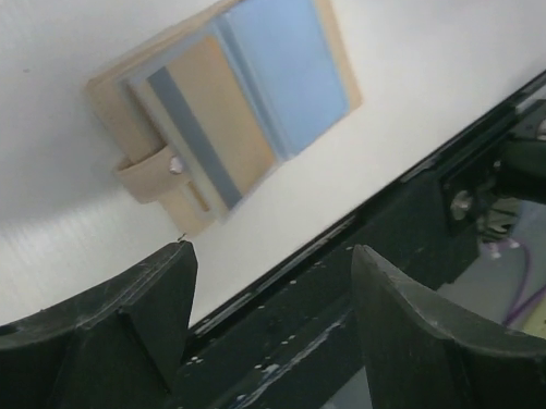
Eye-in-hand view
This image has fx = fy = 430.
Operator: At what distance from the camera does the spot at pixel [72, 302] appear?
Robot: approx. 9.2 cm
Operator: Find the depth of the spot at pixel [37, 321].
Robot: approx. 8.0 cm
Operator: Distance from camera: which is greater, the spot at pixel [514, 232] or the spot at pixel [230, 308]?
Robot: the spot at pixel [514, 232]
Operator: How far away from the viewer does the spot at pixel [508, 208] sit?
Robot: approx. 46.7 cm
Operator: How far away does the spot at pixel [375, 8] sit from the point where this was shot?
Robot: approx. 29.7 cm
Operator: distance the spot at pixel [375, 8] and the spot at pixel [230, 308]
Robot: approx. 23.2 cm
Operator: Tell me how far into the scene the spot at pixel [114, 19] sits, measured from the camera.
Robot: approx. 20.6 cm
